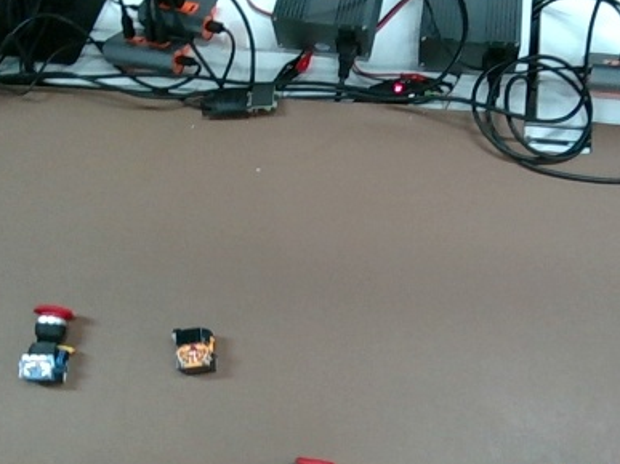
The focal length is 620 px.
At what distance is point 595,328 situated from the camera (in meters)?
0.61

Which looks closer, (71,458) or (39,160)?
(71,458)

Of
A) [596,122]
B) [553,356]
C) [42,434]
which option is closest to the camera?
[553,356]

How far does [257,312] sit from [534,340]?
29.4 cm

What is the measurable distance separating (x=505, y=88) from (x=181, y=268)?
0.43 m

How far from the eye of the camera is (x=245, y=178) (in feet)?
2.46

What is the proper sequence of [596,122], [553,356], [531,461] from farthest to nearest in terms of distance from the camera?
[596,122]
[553,356]
[531,461]

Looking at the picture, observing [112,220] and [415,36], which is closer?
[112,220]

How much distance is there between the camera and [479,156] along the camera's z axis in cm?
71.6

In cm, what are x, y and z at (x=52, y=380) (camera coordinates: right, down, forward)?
(-26.0, 15.2, 65.7)

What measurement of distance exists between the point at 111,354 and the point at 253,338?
15.2 centimetres

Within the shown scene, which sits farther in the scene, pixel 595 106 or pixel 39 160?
pixel 39 160

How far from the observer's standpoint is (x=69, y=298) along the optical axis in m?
0.72

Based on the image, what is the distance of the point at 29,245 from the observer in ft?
2.47

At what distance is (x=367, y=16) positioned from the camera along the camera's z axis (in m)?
0.76

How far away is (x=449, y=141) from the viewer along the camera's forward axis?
2.394 ft

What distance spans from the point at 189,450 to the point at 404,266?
0.955 ft

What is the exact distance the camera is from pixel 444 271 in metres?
0.66

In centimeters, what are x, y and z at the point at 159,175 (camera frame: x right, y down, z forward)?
(-17.4, -6.5, 76.8)

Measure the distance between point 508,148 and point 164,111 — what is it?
420 millimetres

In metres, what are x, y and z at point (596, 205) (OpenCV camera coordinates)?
(0.322, -0.031, 0.667)

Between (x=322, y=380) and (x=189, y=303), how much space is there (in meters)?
0.17

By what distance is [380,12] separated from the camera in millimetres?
777
